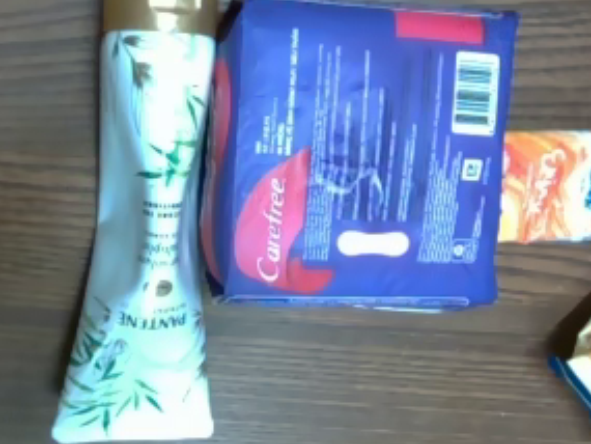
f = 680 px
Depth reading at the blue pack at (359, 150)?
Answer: 276 millimeters
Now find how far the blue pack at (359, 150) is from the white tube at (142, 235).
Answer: 94 millimeters
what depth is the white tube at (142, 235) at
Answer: 274 millimeters
